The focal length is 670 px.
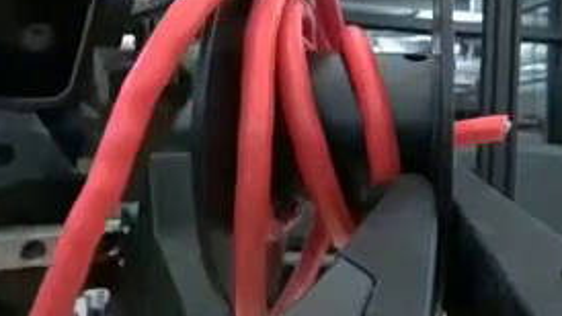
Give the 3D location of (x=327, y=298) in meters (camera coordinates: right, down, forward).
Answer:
(0.005, 0.013, 0.066)

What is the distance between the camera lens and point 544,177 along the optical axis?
1.857m

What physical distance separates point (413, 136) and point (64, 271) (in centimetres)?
6.0

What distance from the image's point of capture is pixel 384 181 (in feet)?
0.356

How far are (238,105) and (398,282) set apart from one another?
5.7 centimetres

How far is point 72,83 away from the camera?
0.646ft

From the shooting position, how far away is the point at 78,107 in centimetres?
20.2

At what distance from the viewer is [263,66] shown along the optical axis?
112mm

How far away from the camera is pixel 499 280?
68 mm

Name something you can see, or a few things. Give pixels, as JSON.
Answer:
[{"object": "coil", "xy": [347, 230]}]

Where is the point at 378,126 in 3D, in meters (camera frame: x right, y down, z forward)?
(0.016, -0.005, 0.110)

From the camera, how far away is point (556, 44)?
3.347 m

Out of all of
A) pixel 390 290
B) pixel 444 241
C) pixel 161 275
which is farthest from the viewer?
pixel 161 275

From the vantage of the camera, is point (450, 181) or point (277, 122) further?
point (277, 122)

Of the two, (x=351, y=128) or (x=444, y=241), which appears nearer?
(x=444, y=241)

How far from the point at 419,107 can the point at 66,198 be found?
119mm

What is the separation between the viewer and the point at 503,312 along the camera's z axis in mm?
67

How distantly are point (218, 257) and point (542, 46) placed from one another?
3.625 m
